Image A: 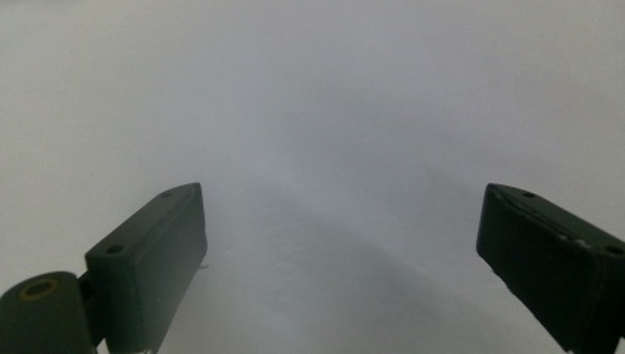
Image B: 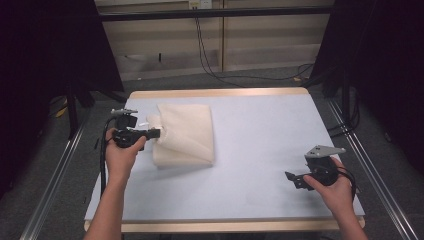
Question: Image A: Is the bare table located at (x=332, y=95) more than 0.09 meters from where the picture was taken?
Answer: Yes

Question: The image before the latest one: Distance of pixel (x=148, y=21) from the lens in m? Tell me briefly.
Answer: It's about 0.203 meters away.

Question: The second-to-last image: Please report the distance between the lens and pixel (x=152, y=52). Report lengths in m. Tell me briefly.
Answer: 0.191 meters from the camera.

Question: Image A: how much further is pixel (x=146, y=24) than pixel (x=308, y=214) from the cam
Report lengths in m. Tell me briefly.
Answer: Something like 0.052 meters.

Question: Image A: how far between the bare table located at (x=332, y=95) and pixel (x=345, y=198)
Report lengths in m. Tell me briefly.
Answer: Around 0.063 meters.

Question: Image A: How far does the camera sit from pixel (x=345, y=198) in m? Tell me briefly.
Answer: Around 0.154 meters.

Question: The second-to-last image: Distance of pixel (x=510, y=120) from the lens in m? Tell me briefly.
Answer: Maybe 0.177 meters.

